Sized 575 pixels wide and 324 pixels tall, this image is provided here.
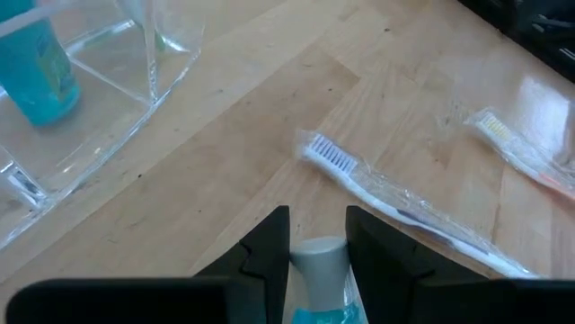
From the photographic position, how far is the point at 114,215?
0.415ft

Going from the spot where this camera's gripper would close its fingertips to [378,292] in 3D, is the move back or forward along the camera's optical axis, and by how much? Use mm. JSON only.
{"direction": "back", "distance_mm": 33}

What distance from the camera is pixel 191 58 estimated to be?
0.186 m

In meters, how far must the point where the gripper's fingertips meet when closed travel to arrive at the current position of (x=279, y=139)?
0.077

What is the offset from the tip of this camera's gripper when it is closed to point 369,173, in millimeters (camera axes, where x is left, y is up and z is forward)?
(-40, 14, 74)

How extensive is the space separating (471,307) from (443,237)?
15.1cm

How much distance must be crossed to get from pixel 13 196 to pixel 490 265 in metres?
0.245

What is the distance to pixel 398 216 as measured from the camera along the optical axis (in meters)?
0.172

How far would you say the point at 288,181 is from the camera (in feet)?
0.539

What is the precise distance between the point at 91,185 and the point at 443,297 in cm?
14.1

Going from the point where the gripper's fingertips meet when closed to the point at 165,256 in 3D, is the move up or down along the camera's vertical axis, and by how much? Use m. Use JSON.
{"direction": "down", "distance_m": 0.020}

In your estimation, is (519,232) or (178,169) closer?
(178,169)

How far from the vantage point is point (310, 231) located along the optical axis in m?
0.153

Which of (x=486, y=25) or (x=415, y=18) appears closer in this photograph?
(x=415, y=18)

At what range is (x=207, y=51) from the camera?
7.60 inches

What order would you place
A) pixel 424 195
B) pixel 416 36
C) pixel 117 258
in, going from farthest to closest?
pixel 416 36, pixel 424 195, pixel 117 258

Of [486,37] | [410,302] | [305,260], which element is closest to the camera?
[410,302]

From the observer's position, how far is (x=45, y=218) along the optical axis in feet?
0.385

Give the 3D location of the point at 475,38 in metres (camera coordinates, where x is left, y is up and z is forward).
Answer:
(-0.227, 0.154, 0.352)

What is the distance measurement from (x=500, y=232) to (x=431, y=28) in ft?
0.773

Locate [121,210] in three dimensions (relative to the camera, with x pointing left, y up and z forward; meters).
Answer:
(0.075, -0.020, 0.128)

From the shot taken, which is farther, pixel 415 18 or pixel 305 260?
pixel 415 18

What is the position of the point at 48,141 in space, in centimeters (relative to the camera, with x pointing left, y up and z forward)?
(11.0, 1.1, 13.2)

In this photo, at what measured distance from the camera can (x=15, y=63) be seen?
10.5 centimetres

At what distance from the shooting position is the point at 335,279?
0.095 m

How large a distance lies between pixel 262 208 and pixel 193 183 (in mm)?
37

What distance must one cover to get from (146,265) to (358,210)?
9.0 centimetres
